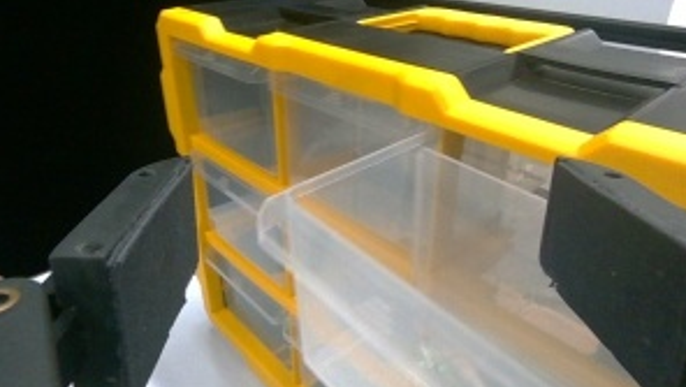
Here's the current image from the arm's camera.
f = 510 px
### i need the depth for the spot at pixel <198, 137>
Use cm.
Somewhere near 40.2 centimetres.

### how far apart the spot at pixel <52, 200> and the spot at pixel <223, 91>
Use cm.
Somewhere around 97.4 centimetres.

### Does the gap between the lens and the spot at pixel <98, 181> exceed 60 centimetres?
Yes.

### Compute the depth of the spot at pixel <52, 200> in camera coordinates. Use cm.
About 112.8 centimetres.

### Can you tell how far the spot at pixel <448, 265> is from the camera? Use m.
0.217 metres from the camera.

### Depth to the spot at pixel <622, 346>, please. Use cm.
Roughly 8.5 centimetres.

